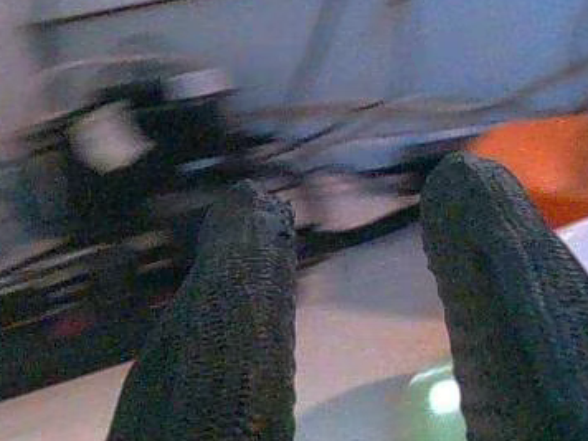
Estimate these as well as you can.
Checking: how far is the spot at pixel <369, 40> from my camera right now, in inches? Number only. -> 23.6
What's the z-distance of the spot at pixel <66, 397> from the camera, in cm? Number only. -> 35.7
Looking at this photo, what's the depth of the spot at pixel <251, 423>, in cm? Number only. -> 6.2
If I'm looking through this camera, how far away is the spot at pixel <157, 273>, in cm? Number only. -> 39.4
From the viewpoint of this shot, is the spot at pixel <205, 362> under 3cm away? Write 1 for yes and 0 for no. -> 0
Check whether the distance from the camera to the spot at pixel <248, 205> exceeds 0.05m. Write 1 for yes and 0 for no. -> 1
